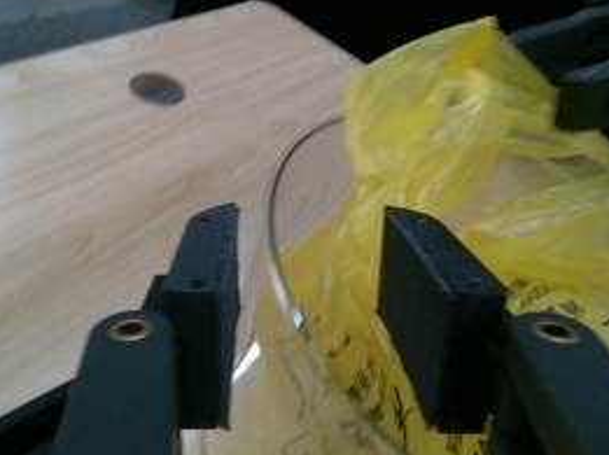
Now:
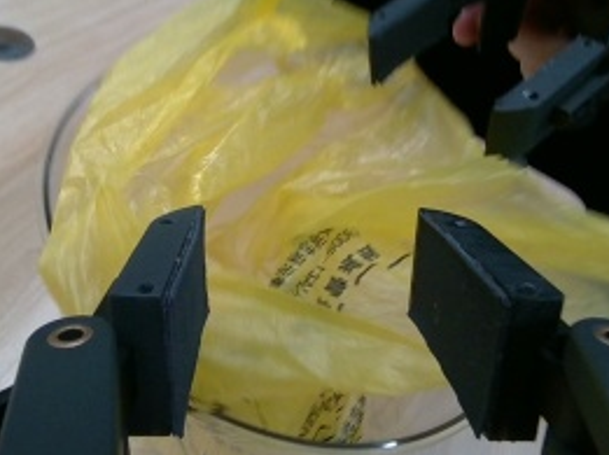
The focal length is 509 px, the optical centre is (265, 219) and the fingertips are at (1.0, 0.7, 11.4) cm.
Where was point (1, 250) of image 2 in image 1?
[146, 280]
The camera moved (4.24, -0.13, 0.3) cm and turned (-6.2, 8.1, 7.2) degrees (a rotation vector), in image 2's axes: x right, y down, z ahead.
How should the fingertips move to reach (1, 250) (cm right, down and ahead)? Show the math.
In image 1: (146, 280)
Lens distortion: small
Corrected for the turn = (146, 280) rotated by (6.2, -8.1, -7.2) degrees = (74, 246)
Disparity in x = 74 − 1 = 73 px
Pixels from centre = 74 − 265 = -191 px
Depth = (focal length × move right − pixels from centre × move ahead) ÷ disparity = (509 × 4.24 − (-191) × 0.3) ÷ 73 = (2158.16 − (-57.3)) ÷ 73 = 2215.46 ÷ 73 = 30.3 cm
Right of the camera ≈ -15.9 cm
Down from the camera ≈ 1.9 cm
From the fingertips = (right, down, depth) − fingertips = (-15.9, 1.9, 30.3) − (1.0, 0.7, 11.4) = (-16.9, 1.2, 18.9) cm
Between the fingers? no
